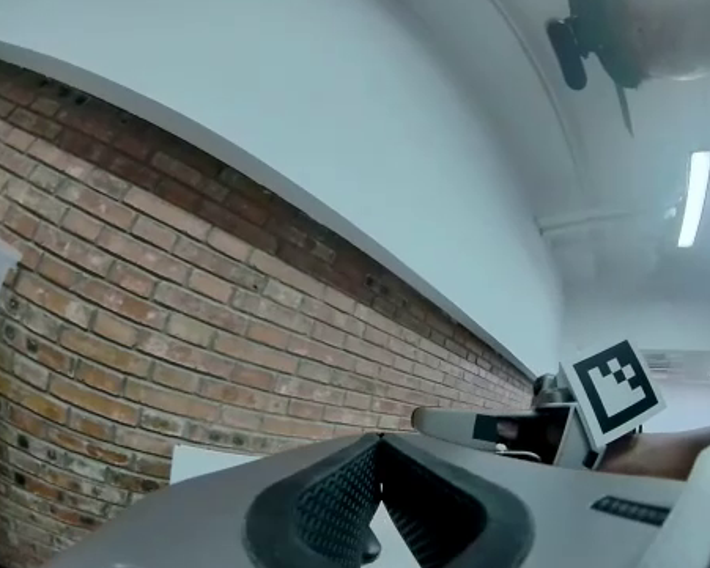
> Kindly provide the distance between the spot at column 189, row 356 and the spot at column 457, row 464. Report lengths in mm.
628 millimetres
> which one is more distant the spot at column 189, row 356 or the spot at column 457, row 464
The spot at column 189, row 356
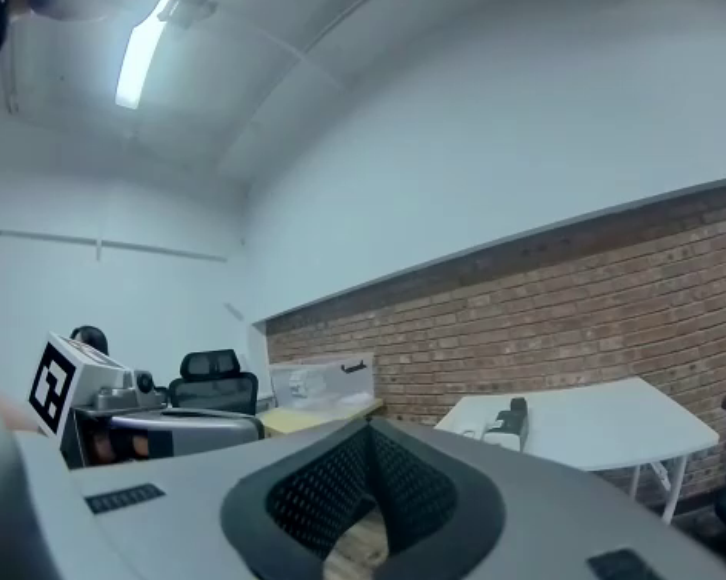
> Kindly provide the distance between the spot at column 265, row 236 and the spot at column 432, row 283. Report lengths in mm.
1706 millimetres
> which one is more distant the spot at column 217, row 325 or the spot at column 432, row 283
The spot at column 217, row 325
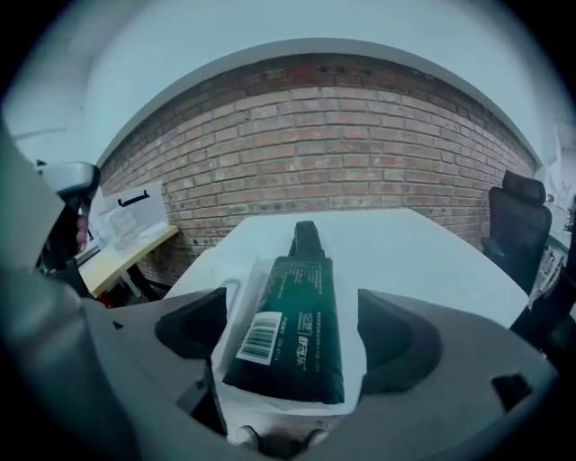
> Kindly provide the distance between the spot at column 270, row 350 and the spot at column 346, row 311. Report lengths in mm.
149 millimetres
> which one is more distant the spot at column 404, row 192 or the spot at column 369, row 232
The spot at column 404, row 192
